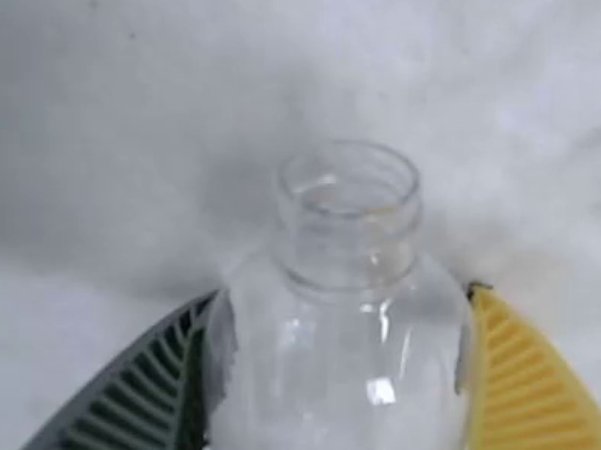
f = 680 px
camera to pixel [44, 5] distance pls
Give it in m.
0.094
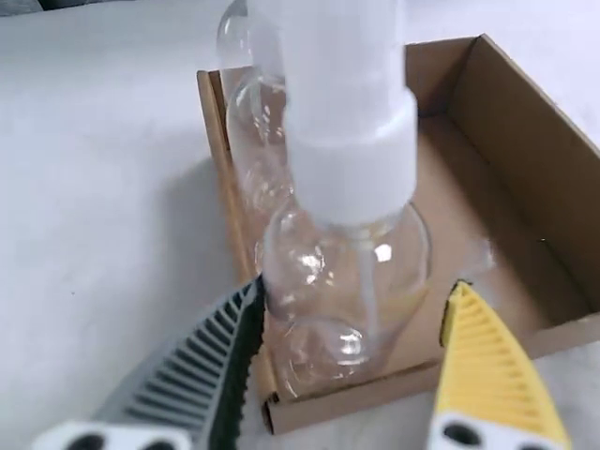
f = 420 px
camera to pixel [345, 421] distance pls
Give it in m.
0.165
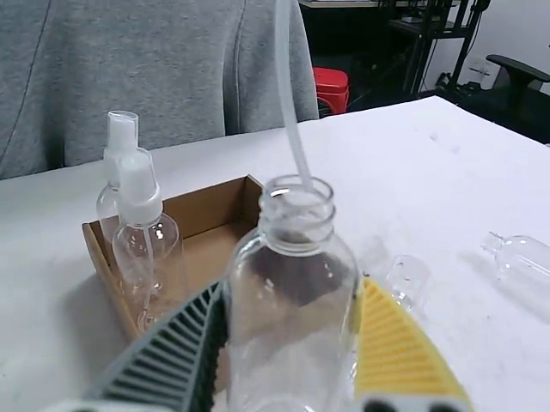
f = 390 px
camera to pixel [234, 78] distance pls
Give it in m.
0.587
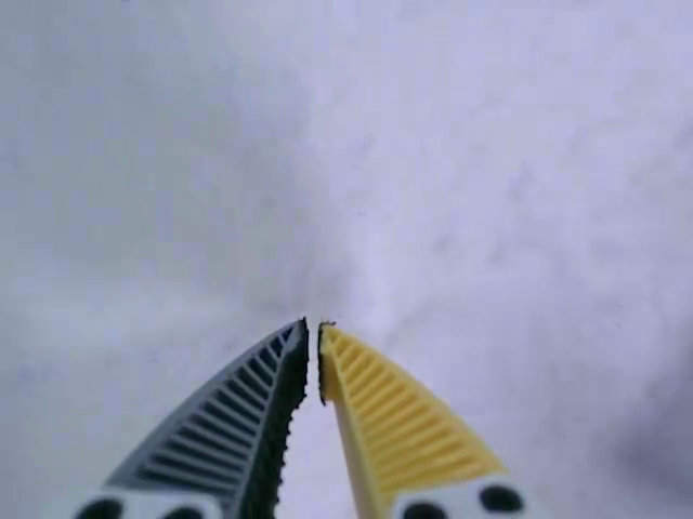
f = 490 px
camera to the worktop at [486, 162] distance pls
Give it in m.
0.131
